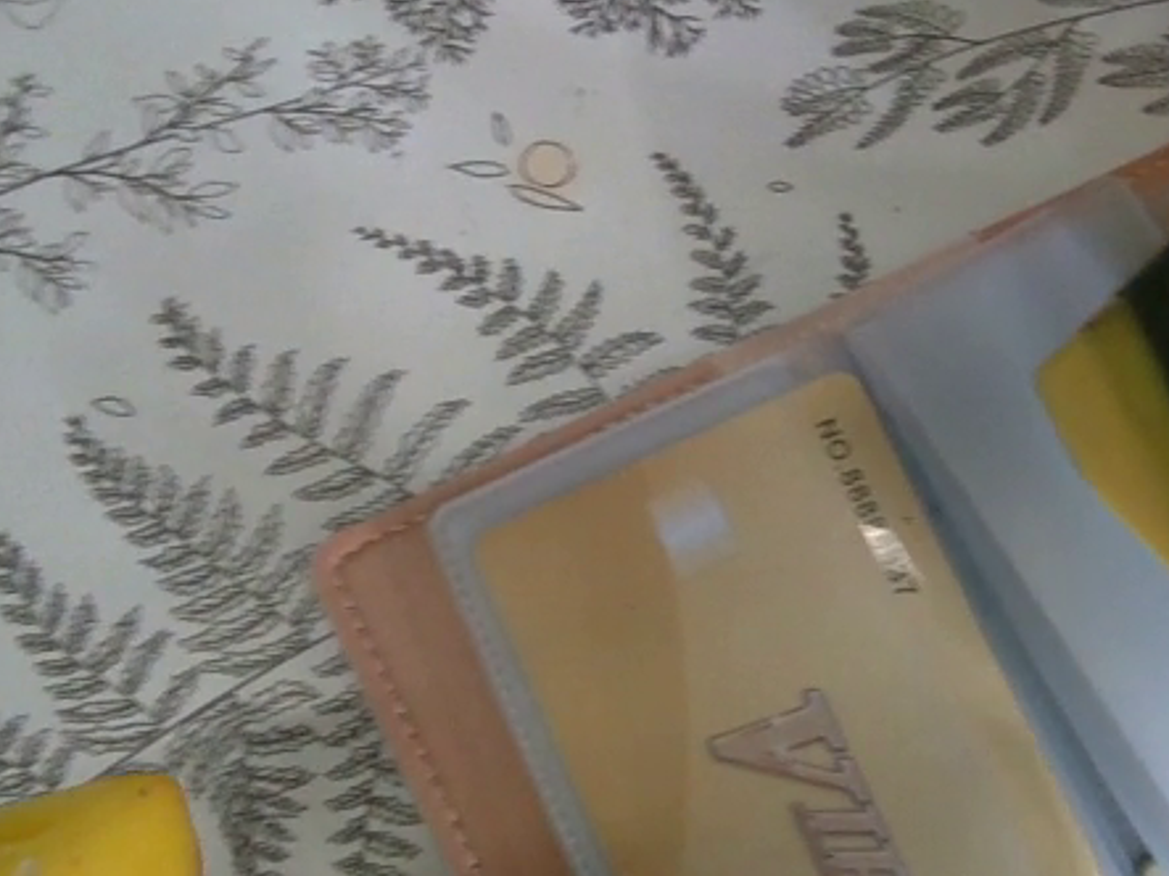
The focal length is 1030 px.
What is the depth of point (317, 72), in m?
0.148
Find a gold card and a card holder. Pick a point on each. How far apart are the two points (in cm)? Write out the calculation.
Gold card: pixel (848, 853), depth ≈ 12.6 cm
Card holder: pixel (777, 792), depth ≈ 12.7 cm
Gap across the image ≈ 1.1 cm
Depth gap = 12.7 − 12.6 = 0.1 cm
Distance = √(gap across the image² + depth gap²) = √(1.1² + 0.1²) = 1.1 cm
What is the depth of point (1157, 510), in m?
0.091
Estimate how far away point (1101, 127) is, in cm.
15.3
